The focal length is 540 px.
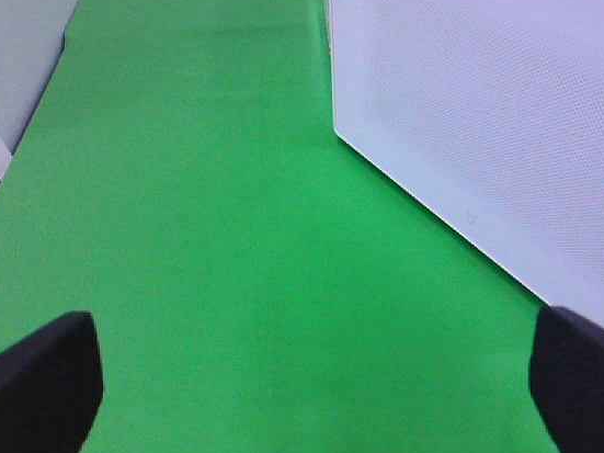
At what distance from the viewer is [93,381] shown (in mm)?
120

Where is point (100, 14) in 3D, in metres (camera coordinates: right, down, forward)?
(-0.282, -0.296, 0.762)

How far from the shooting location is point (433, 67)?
37.8cm

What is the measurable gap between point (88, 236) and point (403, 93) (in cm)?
30.9

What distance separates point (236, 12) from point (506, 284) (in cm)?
52.3

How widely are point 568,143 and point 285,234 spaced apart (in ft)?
0.82

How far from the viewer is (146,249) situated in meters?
0.49

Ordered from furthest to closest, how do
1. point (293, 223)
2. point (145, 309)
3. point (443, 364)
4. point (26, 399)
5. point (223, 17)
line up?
point (223, 17), point (293, 223), point (145, 309), point (443, 364), point (26, 399)

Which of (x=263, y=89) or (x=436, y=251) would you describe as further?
(x=263, y=89)

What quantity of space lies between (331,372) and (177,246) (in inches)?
7.20

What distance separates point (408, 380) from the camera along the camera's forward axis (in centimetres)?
39.3

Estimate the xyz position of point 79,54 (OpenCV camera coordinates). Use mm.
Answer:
(-284, -221, 699)

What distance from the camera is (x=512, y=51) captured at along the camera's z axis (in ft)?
1.04

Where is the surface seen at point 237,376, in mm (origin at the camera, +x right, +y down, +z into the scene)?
(-47, 110, 405)

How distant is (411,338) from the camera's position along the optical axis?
0.41 meters

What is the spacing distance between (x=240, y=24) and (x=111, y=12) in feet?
0.63

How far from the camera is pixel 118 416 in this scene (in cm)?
39.4

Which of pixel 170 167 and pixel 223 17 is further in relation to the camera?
pixel 223 17

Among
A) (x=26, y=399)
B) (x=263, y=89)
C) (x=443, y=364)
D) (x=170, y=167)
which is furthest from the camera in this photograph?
(x=263, y=89)

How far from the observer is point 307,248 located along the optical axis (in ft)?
1.56

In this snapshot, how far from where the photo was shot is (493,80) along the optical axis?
33.9cm

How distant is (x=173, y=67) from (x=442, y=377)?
485 mm
